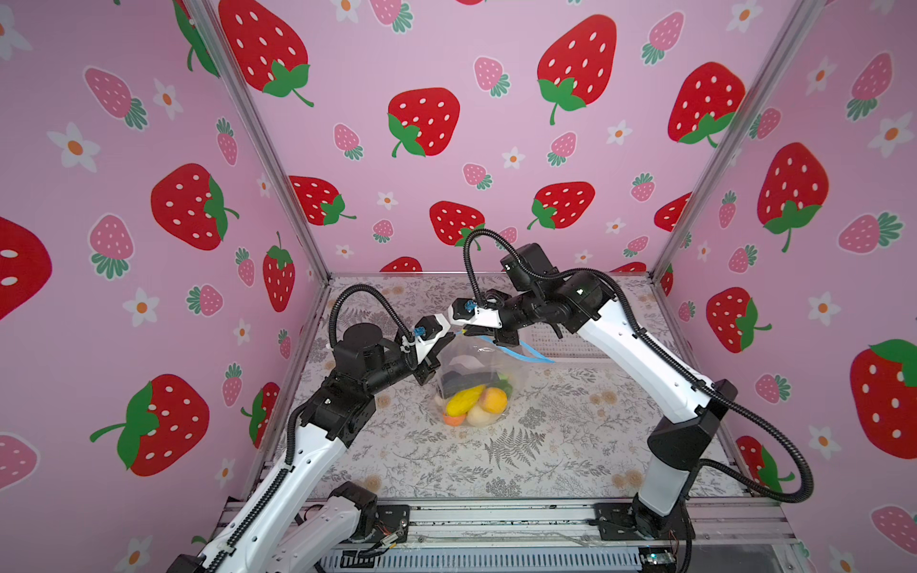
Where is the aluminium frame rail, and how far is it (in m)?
(444, 538), 0.743 m
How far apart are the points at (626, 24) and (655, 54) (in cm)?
9.6
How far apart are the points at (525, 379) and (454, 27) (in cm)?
85.6
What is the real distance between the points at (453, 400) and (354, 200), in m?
0.668
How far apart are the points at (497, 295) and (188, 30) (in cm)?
80.2
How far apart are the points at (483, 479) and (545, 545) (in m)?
0.182
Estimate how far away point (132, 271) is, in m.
0.568
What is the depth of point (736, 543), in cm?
73.4
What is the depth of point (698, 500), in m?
0.788
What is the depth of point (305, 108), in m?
0.853
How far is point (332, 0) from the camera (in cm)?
70.5
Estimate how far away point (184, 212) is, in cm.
67.8
